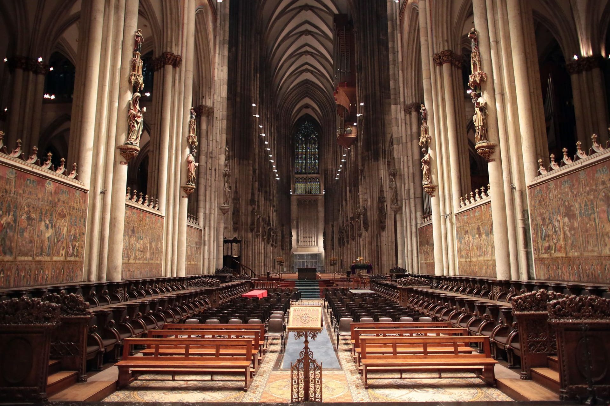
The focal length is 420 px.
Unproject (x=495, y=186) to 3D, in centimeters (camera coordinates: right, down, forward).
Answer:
(526, -46, 1162)

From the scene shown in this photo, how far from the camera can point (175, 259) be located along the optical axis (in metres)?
17.2

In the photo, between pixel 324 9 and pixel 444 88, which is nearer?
pixel 444 88

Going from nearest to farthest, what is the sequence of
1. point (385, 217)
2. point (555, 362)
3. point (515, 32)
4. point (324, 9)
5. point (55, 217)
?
point (555, 362) → point (55, 217) → point (515, 32) → point (385, 217) → point (324, 9)

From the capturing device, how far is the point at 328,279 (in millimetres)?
31016

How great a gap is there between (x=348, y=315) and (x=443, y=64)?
42.7 ft

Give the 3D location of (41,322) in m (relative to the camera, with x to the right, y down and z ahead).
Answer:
(-2.91, 1.32, 4.65)

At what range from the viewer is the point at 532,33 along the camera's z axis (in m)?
11.5

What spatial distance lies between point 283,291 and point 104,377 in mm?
14850

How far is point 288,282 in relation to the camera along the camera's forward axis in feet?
91.1

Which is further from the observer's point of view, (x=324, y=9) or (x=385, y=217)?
(x=324, y=9)

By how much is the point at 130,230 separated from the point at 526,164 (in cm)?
1161

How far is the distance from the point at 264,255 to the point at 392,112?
71.8 feet

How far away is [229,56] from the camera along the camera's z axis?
33.1 metres

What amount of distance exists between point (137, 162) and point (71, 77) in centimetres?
723

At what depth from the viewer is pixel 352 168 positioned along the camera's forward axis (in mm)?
43500

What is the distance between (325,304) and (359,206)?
20.0 meters

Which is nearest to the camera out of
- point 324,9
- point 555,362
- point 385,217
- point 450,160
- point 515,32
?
point 555,362

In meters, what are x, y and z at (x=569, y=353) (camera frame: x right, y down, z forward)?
(2.85, 1.62, 4.52)

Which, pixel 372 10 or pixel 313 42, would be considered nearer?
pixel 372 10

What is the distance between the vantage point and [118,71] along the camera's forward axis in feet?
38.8

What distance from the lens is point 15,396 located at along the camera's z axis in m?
4.41

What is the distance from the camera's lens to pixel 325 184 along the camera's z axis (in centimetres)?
6869
